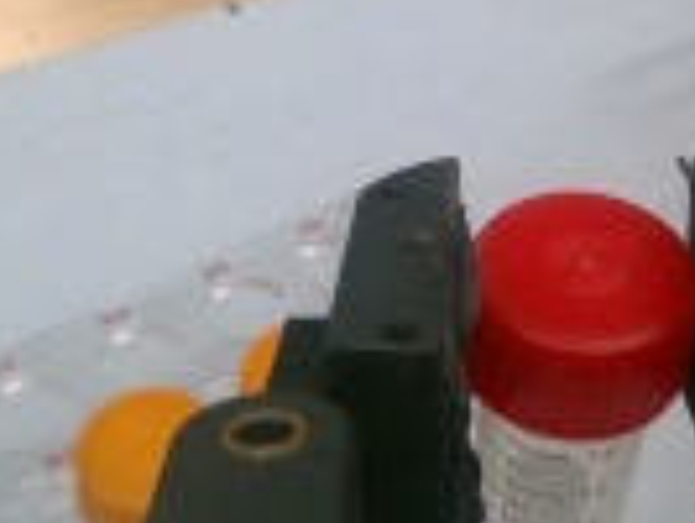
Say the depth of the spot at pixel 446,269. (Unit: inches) Estimated at 3.5 inches.
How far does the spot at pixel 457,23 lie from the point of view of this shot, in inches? That's 17.2 inches.
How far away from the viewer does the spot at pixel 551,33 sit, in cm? Maybe 44.0 centimetres.
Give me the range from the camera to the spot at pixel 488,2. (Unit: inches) I'd estimate 17.7 inches.
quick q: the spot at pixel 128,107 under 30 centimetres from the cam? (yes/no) No
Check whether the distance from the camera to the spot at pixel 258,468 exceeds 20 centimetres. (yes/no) No
